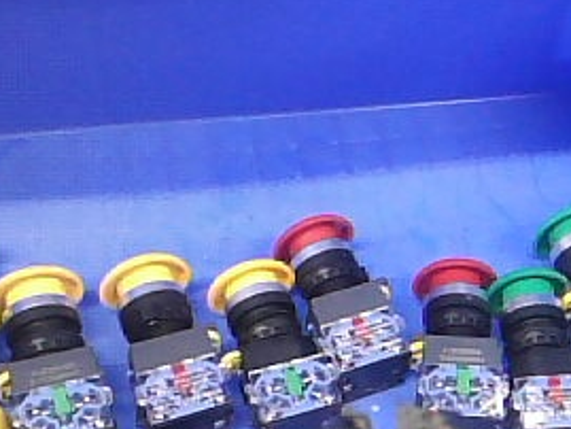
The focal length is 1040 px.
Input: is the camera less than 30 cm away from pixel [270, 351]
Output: No.
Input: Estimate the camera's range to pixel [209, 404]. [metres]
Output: About 0.406 m.
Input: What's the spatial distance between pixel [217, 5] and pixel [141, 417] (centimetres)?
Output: They're about 19.4 cm apart.
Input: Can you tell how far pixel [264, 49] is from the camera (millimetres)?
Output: Depth: 513 mm.
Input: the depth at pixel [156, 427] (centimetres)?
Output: Its depth is about 40.2 cm.
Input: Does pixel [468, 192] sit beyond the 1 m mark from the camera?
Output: No.
